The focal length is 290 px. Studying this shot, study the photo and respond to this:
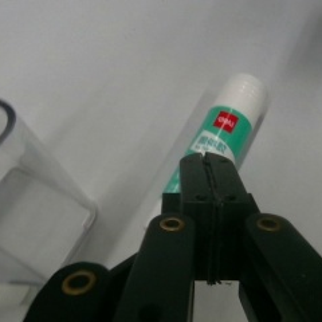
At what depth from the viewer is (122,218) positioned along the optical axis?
0.150m

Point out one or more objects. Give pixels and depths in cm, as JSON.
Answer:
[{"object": "glue stick", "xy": [227, 124], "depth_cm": 13.5}]

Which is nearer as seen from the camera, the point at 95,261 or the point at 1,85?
the point at 95,261

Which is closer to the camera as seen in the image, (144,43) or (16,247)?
(16,247)

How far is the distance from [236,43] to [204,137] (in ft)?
0.335

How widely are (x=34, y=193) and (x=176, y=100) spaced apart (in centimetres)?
9.8

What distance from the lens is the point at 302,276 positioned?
0.053 metres

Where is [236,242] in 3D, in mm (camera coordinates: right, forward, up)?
(20, 77, -22)

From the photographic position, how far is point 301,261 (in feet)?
0.189

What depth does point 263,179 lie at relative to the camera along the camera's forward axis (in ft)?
0.507

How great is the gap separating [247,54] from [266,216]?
0.152 meters

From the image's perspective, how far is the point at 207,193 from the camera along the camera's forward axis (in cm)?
8.1

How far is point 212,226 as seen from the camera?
0.254 feet

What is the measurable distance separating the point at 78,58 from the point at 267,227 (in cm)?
17.6

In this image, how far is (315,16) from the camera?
206mm

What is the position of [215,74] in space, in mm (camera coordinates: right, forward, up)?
(36, 188, 56)

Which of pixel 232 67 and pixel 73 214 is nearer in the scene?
pixel 73 214

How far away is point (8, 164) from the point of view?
0.167 m
